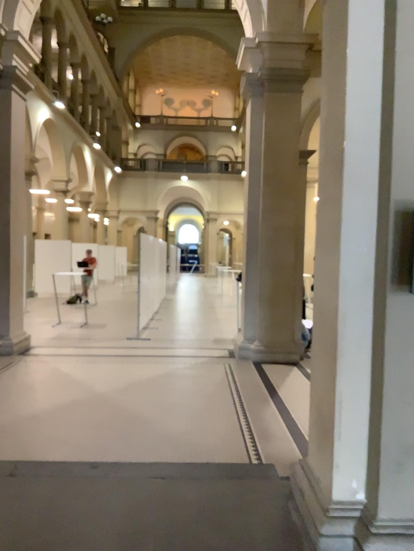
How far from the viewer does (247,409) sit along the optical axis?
4.64 meters

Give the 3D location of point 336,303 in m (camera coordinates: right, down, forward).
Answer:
(0.68, 0.18, 2.41)

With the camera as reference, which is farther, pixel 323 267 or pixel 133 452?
pixel 133 452

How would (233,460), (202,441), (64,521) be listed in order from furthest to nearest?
(202,441)
(233,460)
(64,521)

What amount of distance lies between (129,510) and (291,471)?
1.21m

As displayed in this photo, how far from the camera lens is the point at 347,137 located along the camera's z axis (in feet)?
7.76

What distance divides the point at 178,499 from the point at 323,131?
247 cm

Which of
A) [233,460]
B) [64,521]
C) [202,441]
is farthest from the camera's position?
[202,441]

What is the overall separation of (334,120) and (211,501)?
241cm

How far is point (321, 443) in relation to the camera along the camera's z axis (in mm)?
2678

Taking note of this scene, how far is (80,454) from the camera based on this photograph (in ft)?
11.5

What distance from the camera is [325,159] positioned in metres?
2.75

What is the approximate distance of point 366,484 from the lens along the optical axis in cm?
234

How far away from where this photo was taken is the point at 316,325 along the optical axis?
2877mm

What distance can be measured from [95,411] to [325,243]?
9.55 feet

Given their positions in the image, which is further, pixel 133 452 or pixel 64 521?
pixel 133 452

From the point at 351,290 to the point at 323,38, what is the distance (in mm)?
1642

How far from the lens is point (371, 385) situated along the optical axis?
2.36m

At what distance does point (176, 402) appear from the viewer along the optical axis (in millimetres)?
4781

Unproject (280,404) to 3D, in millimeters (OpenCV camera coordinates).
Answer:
(767, 1399, 4801)

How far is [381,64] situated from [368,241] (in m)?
0.87

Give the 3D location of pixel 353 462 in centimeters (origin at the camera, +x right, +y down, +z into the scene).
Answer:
(77, 101, 242)

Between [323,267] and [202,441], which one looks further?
[202,441]
